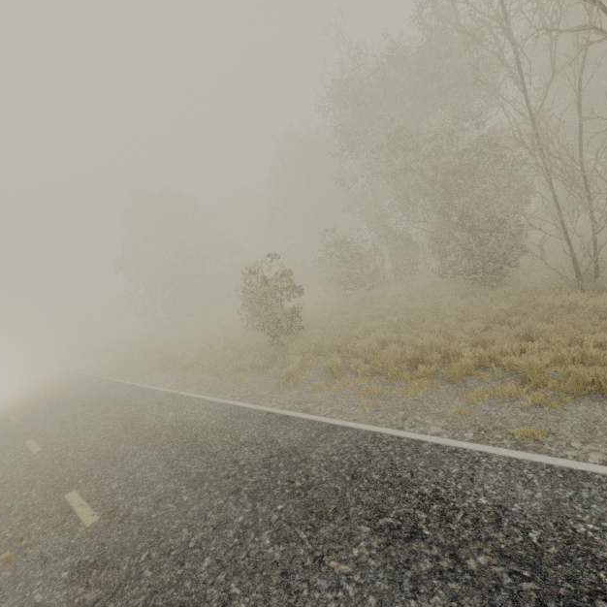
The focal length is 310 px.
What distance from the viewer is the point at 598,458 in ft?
12.7

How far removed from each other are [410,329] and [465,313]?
81.0 inches

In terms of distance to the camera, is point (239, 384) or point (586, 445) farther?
point (239, 384)

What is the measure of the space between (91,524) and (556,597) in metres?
5.75

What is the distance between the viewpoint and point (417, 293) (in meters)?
16.4

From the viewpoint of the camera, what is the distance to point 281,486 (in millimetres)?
4483

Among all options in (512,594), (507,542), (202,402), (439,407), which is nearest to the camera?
(512,594)

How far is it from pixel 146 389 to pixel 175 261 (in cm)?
1852

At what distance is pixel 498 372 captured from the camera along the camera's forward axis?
6375mm

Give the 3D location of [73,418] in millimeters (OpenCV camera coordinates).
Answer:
(-7462, 3723, 10009)

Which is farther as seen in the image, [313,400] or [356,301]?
[356,301]

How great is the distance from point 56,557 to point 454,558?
506 cm

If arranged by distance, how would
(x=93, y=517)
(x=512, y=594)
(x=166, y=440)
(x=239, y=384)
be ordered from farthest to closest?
1. (x=239, y=384)
2. (x=166, y=440)
3. (x=93, y=517)
4. (x=512, y=594)

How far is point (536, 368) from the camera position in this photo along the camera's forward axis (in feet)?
19.4

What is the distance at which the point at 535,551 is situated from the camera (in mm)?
2828

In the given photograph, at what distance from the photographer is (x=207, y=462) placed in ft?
18.3

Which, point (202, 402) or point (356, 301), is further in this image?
point (356, 301)

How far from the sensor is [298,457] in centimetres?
510

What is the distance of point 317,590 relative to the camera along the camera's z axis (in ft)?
9.63

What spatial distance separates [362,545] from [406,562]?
477 millimetres

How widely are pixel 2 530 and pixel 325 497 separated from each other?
5490 mm

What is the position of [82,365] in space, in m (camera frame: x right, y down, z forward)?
(-16.23, 4.53, 22.75)
